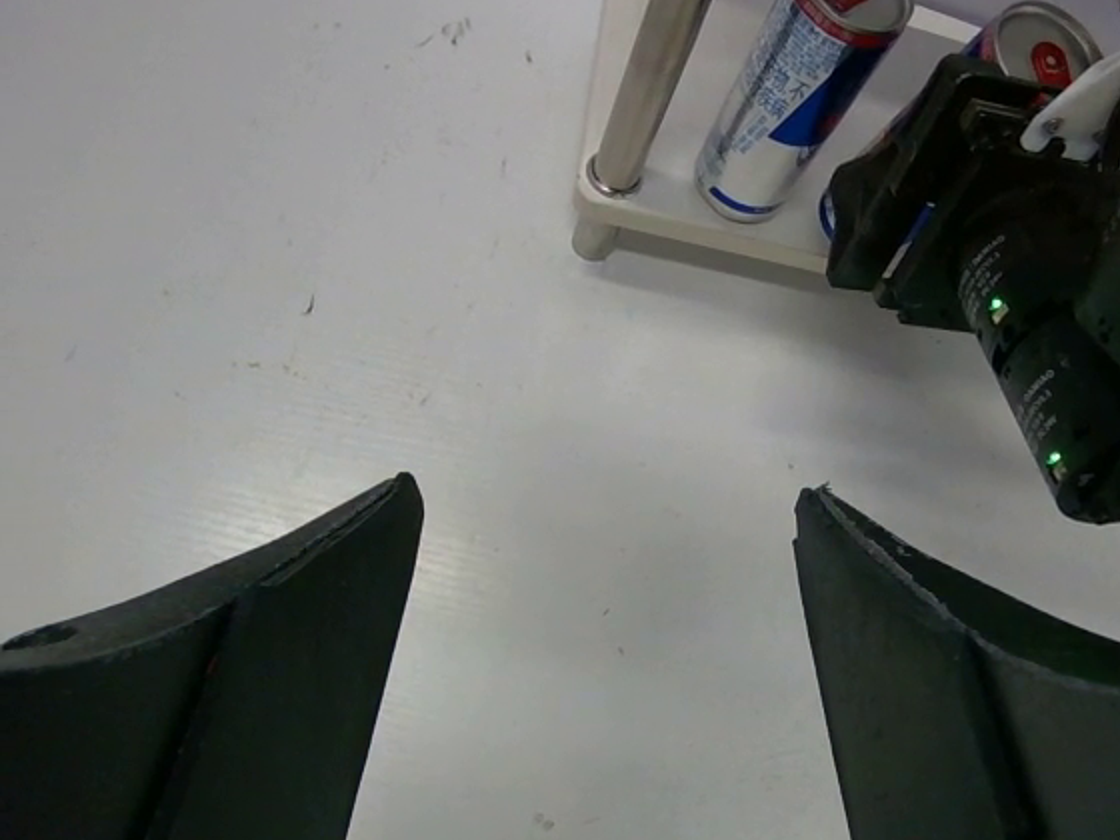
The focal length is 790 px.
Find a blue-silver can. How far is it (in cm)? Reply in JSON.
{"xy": [843, 9], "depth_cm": 30.7}
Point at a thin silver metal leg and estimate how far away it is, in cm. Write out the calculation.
Position in the image: (677, 13)
Edges: (635, 44), (684, 63)
Size in pixels = sqrt((684 - 635)^2 + (63 - 44)^2) = 53 px
Physical size: about 2.2 cm
Distance = focal length * physical size / size in pixels = 790 * 2.2 / 53 = 32.8 cm
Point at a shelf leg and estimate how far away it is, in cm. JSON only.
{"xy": [593, 239], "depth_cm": 44.8}
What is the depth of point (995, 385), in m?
0.51
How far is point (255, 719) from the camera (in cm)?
8.8
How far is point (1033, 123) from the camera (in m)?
0.26
